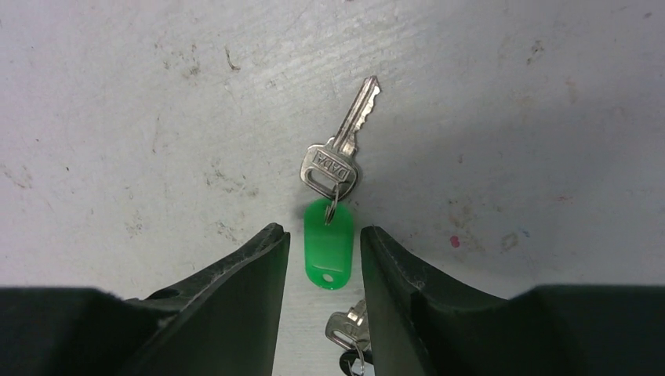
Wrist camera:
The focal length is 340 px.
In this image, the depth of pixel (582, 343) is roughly 3.1 centimetres.
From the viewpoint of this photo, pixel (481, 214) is 13.4 centimetres away.
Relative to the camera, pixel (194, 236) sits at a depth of 18.5 centimetres.
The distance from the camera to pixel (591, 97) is 10.9 centimetres.
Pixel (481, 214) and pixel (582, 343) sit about 10.9 centimetres from each other.
